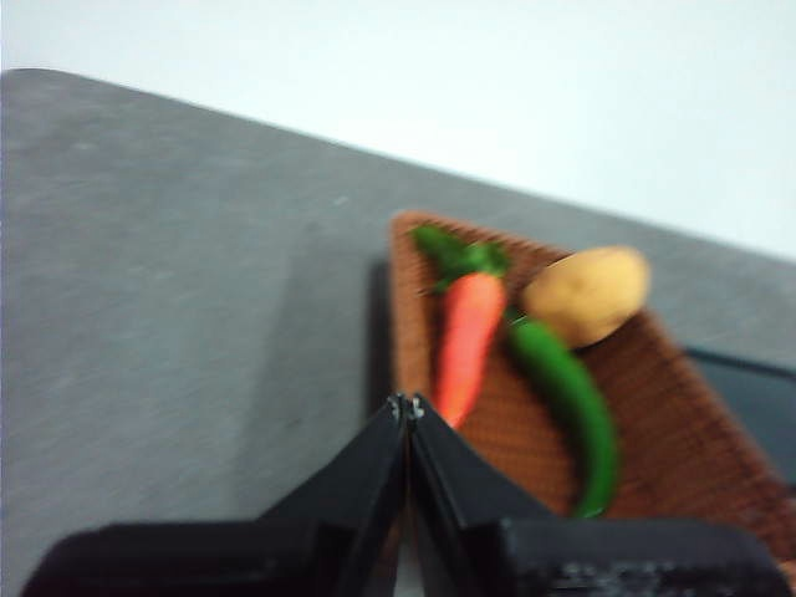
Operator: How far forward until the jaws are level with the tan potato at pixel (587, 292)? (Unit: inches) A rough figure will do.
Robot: The along-axis distance from the fingertips to the tan potato at pixel (587, 292) works out to 10 inches.
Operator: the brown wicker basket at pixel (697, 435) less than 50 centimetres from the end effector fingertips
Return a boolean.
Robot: True
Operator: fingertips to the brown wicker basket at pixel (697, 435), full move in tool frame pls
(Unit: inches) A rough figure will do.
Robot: The fingertips will meet the brown wicker basket at pixel (697, 435) after a gripper-frame move of 6 inches right, 5 inches down and 7 inches forward.
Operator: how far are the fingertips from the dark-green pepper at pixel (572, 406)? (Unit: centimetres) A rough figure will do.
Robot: Distance from the claw tips to the dark-green pepper at pixel (572, 406) is estimated at 24 centimetres.
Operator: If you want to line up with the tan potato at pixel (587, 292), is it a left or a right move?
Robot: The tan potato at pixel (587, 292) lies to the gripper's right.
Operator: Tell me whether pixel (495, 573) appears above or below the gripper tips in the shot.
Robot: Pixel (495, 573) appears below the gripper tips in the shot.
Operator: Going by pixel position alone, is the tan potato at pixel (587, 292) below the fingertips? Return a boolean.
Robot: False.
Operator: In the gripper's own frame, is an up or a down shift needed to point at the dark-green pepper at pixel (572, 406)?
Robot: To aim directly at the dark-green pepper at pixel (572, 406), the end effector must shift, in its own frame, down.
